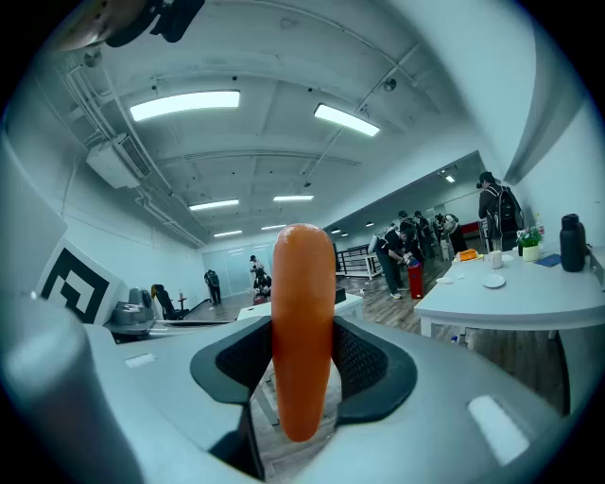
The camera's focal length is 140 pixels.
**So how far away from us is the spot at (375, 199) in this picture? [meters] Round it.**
The estimated depth of the spot at (375, 199) from the camera is 3.3 m.

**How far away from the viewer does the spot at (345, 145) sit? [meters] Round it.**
Relative to the camera, the spot at (345, 145) sits at a depth of 2.7 m.

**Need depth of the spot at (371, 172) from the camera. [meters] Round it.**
The spot at (371, 172) lies at roughly 3.2 m from the camera.

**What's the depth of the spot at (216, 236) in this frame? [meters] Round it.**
The depth of the spot at (216, 236) is 5.3 m.

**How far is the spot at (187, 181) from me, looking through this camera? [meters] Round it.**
The camera sees the spot at (187, 181) at a depth of 2.7 m.

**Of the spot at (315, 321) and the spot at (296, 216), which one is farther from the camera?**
When the spot at (296, 216) and the spot at (315, 321) are compared by camera distance, the farther is the spot at (296, 216).

